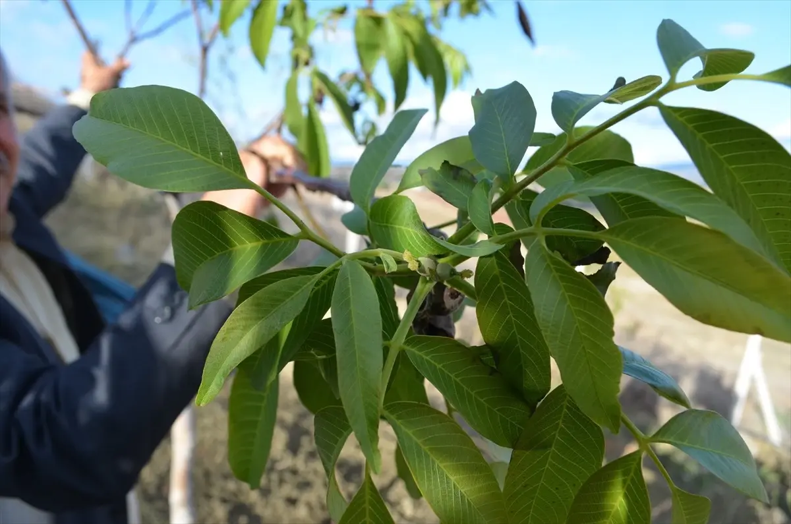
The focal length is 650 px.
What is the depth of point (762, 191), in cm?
28.3
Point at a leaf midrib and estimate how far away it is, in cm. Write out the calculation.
Location: (178, 147)
Endpoints: (87, 115), (252, 184)
Apparent size = sqrt((252 - 87)^2 + (184 - 115)^2) = 179 px
Real size ≈ 10.2 cm
Depth = focal length * real size / apparent size = 650 * 10.2 / 179 = 37.0 cm
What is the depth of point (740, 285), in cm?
26.6
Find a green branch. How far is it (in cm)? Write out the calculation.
Location: (404, 331)
Endpoints: (379, 406), (424, 278)
Apparent size = sqrt((424 - 379)^2 + (406 - 278)^2) = 136 px
Real size ≈ 7.6 cm
Depth = focal length * real size / apparent size = 650 * 7.6 / 136 = 36.3 cm
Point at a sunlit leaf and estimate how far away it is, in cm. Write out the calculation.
Location: (359, 354)
Endpoints: (351, 260), (375, 471)
Apparent size = sqrt((375 - 351)^2 + (471 - 260)^2) = 212 px
Real size ≈ 9.9 cm
Depth = focal length * real size / apparent size = 650 * 9.9 / 212 = 30.4 cm
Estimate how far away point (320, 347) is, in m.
0.405
